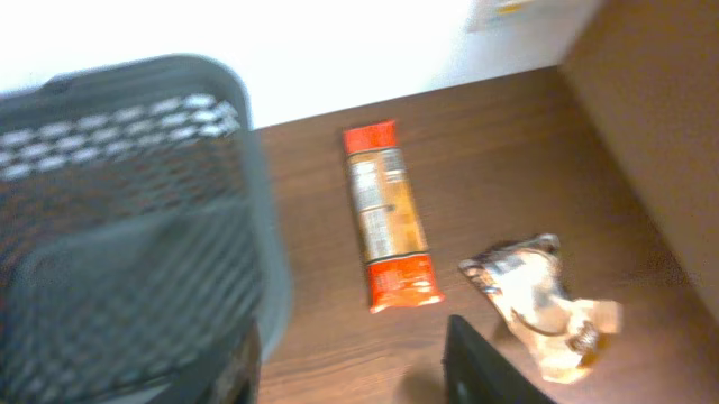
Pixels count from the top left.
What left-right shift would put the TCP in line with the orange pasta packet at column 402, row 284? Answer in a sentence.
Measured left/right from the fingertips, the orange pasta packet at column 402, row 284 sits 6.3cm to the right.
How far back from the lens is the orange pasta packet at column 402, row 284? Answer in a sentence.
The camera sees the orange pasta packet at column 402, row 284 at a depth of 51.8cm.
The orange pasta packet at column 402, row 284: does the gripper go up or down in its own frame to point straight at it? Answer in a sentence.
In the gripper's frame, the vertical direction toward the orange pasta packet at column 402, row 284 is down.
